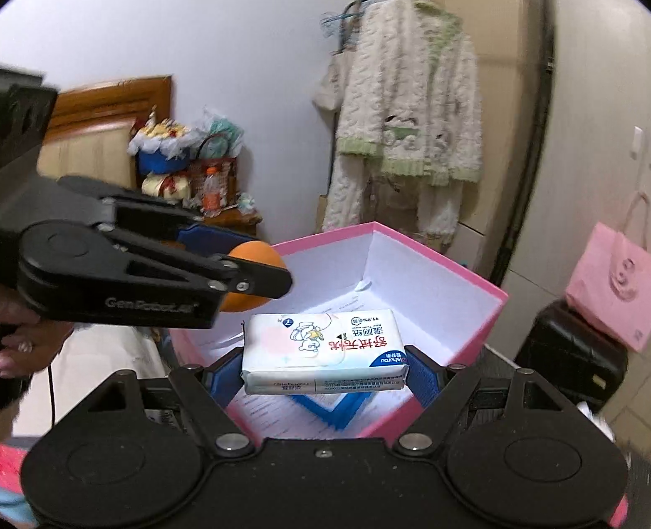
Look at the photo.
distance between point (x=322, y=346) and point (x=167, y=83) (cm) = 131
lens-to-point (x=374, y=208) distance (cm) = 153
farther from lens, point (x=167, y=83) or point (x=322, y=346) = point (x=167, y=83)
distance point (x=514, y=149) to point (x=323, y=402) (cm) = 116
